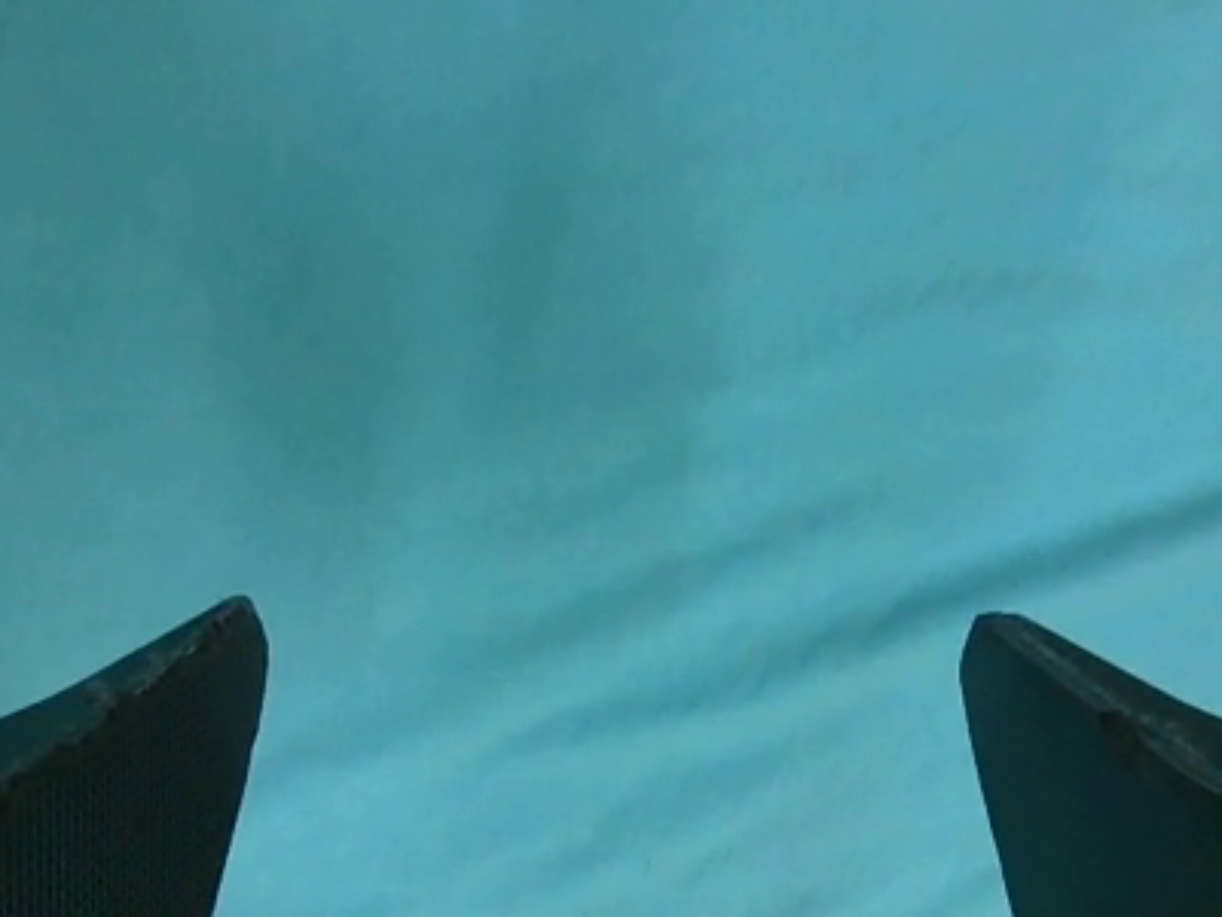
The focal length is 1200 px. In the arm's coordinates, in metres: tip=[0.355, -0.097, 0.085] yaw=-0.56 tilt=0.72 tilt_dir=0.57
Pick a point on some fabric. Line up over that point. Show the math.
Fabric: pixel (636, 236)
Going straight down, the gripper lands at: (484, 501)
Offset right in the image ≈ 0.029 m
Offset up in the image ≈ 0.046 m
Image right, in the arm's axes = (cos(yaw), sin(yaw)) = (cos(-0.56), sin(-0.56)) = (0.847, -0.531)
Image up, in the arm's axes = (-sin(yaw), cos(yaw)) = (0.531, 0.847)
Move = offset right × image right + offset up × image up = 0.029 × (0.847, -0.531) + 0.046 × (0.531, 0.847) = (0.049, 0.024) m
Goal = tip + move = (0.355, -0.097) + (0.049, 0.024) = (0.404, -0.073) m
Length of the move = √(0.049² + 0.024²) = 0.055 m
Lined up before moving (within 0.02 m)? 0.055 ≥ 0.02, so no
